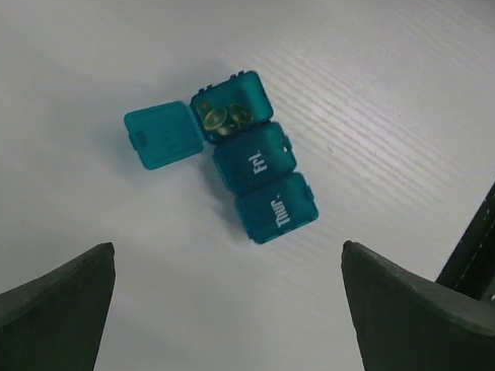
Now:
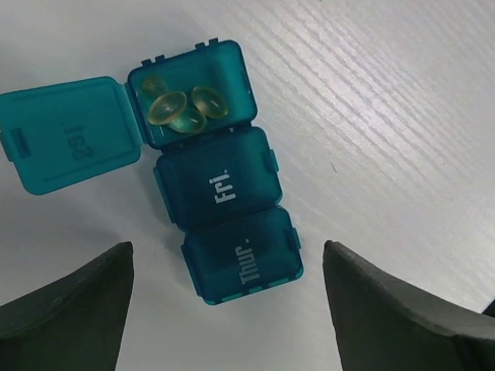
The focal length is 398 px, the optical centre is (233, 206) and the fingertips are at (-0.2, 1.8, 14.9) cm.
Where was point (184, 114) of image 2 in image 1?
[225, 122]
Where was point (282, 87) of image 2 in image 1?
[286, 99]
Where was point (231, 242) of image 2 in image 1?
[267, 198]
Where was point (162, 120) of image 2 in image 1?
[213, 126]
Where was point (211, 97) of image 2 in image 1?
[241, 110]
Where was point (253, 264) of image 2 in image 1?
[284, 211]
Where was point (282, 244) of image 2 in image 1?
[302, 197]
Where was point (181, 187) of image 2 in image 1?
[230, 165]
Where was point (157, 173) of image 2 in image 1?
[214, 158]
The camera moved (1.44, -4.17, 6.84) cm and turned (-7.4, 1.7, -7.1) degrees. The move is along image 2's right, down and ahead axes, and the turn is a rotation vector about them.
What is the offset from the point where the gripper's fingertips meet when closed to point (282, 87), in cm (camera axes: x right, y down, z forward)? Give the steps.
Match in image 1: (286, 99)
Lens distortion: small
Without the rotation = (286, 99) rotated by (7.4, -1.7, 7.1) degrees = (293, 49)
Parallax in y = 49 − 87 = -38 px
Pixels from centre = 49 − 206 = -157 px
Depth = (focal length × move down − pixels from centre × move ahead) / parallax = (398 × (-4.17) − (-157) × 6.84) / (-38) = (-1659.66 − (-1073.88)) / (-38) = -585.78 / (-38) = 15.4 cm
Right of the camera = (x − centre x) × depth / focal length = (282 − 233) × 15.4 / 398 = 1.9 cm
Down from the camera = (y − centre y) × depth / focal length = (87 − 206) × 15.4 / 398 = -4.6 cm
Offset = (right, down, depth) − fingertips = (1.9, -4.6, 15.4) − (-0.2, 1.8, 14.9) = (2.1, -6.4, 0.5) cm
Between the fingers? no
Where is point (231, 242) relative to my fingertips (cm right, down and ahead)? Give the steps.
Match in image 1: (267, 198)
Lens distortion: small
Without the rotation = (267, 198) rotated by (7.4, -1.7, 7.1) degrees = (259, 150)
Parallax in y = 150 − 242 = -92 px
Pixels from centre = 150 − 206 = -56 px
Depth = (focal length × move down − pixels from centre × move ahead) / parallax = (398 × (-4.17) − (-56) × 6.84) / (-92) = (-1659.66 − (-383.04)) / (-92) = -1276.62 / (-92) = 13.9 cm
Right of the camera = (x − centre x) × depth / focal length = (231 − 233) × 13.9 / 398 = -0.1 cm
Down from the camera = (y − centre y) × depth / focal length = (242 − 206) × 13.9 / 398 = 1.3 cm
Offset = (right, down, depth) − fingertips = (-0.1, 1.3, 13.9) − (-0.2, 1.8, 14.9) = (0.1, -0.5, -1.0) cm
Between the fingers? maybe
